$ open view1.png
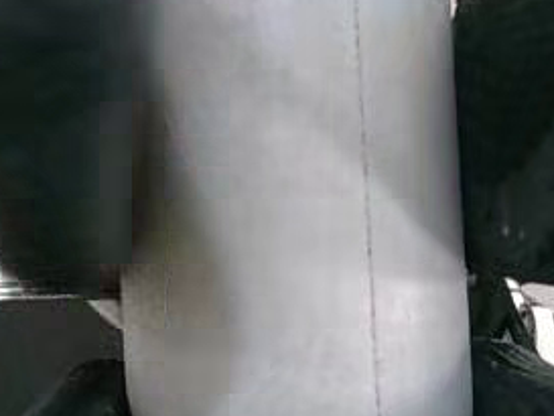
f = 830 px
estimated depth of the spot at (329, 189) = 69 mm
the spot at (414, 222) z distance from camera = 72 mm
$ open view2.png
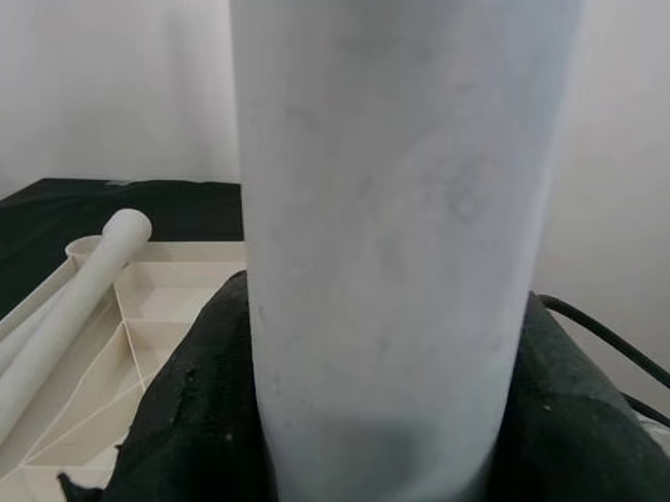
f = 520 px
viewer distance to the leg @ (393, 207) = 57 mm
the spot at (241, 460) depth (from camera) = 57 mm
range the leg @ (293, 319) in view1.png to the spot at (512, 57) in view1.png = 27 mm
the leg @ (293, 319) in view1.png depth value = 69 mm
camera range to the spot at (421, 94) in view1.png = 72 mm
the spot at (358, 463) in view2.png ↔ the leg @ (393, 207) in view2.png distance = 29 mm
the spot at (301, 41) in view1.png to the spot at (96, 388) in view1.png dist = 38 mm
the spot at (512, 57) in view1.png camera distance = 67 mm
